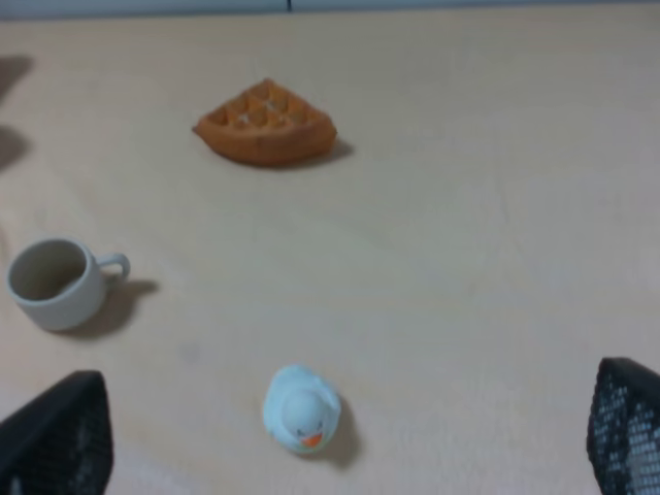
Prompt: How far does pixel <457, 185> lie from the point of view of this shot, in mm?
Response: 498 millimetres

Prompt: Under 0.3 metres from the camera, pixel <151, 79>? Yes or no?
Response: no

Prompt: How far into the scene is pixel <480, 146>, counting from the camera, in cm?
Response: 52.3 centimetres

